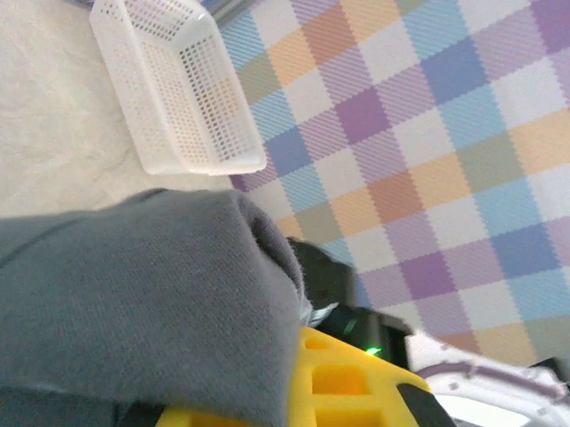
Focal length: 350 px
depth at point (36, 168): 40.7 cm.
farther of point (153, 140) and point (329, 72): Point (329, 72).
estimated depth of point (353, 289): 24.1 cm.
